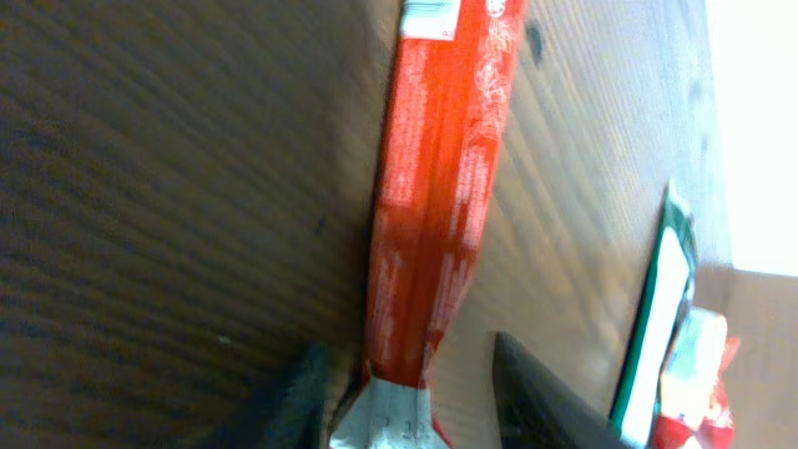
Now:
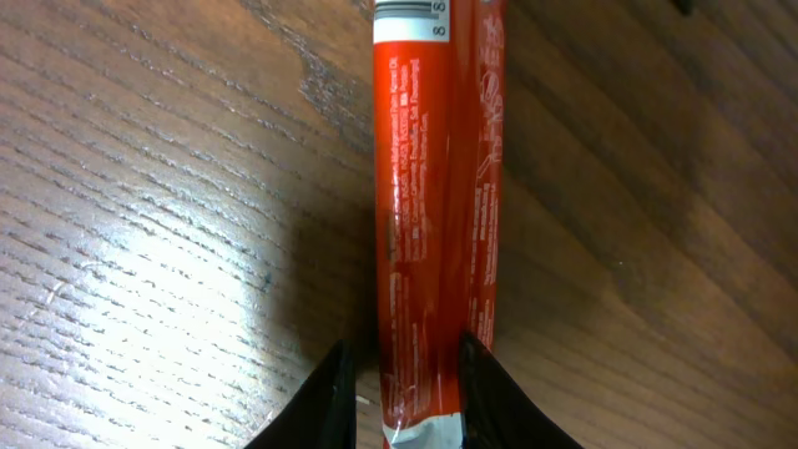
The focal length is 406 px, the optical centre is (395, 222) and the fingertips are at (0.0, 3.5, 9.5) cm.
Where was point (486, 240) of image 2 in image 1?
[470, 197]
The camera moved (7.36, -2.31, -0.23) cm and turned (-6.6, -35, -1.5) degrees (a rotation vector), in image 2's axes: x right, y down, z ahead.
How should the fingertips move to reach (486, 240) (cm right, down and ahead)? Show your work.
Same point in image 1: (470, 197)
Lens distortion: small
Corrected for the turn = (470, 197) rotated by (6.6, 35, 1.5) degrees = (815, 135)
Disparity in x = 815 - 486 = 329 px
Pixels from centre = 815 - 395 = 420 px
Depth = (focal length * move right - pixels from centre * move ahead) / disparity = (406 * 7.36 - 420 * (-0.23)) / 329 = (2988.16 - (-96.6)) / 329 = 3084.76 / 329 = 9.4 cm
Right of the camera = (x - centre x) * depth / focal length = (486 - 395) * 9.4 / 406 = 2.1 cm
Down from the camera = (y - centre y) * depth / focal length = (240 - 222) * 9.4 / 406 = 0.4 cm
From the fingertips = (right, down, depth) - fingertips = (2.1, 0.4, 9.4) - (0.0, 3.5, 9.5) = (2.1, -3.1, -0.1) cm
Between the fingers? no
